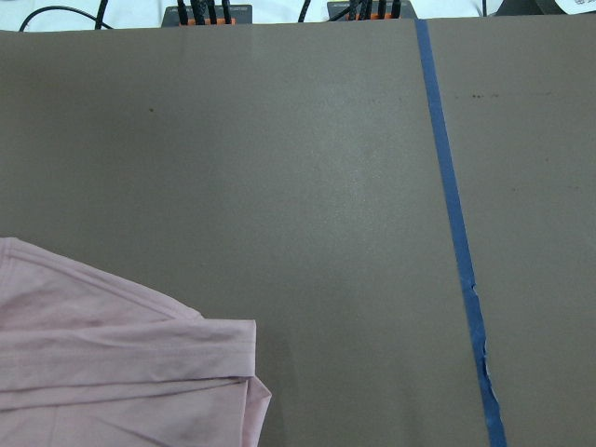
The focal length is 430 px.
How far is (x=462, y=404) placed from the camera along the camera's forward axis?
0.851 feet

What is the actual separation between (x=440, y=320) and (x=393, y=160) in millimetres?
117

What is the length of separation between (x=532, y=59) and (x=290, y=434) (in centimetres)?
33.7

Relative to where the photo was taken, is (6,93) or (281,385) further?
(6,93)

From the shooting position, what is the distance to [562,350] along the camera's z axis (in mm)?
272

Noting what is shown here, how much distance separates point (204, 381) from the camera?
259 mm

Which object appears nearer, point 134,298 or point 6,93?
point 134,298

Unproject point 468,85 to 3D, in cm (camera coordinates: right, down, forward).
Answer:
(13.4, -10.8, 33.9)

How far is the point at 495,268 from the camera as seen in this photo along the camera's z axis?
28.9 cm

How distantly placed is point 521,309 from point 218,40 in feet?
0.981

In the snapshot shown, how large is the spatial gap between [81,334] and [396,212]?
21.9 cm

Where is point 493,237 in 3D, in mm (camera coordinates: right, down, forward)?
(134, 11, 297)

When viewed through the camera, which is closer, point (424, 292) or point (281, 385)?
point (281, 385)

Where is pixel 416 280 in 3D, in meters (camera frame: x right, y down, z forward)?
(0.078, 0.039, 0.285)

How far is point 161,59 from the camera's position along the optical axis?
33.8cm

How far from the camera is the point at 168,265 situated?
282 mm

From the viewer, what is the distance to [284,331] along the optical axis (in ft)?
0.889

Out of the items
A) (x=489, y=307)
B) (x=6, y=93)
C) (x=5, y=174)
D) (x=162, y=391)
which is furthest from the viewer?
(x=6, y=93)

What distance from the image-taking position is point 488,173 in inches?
12.34

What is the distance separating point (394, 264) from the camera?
0.288m

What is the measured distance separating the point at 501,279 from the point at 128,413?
247 millimetres

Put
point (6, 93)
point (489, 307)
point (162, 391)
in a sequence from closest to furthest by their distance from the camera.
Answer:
point (162, 391), point (489, 307), point (6, 93)

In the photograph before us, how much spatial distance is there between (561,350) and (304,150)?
0.705ft
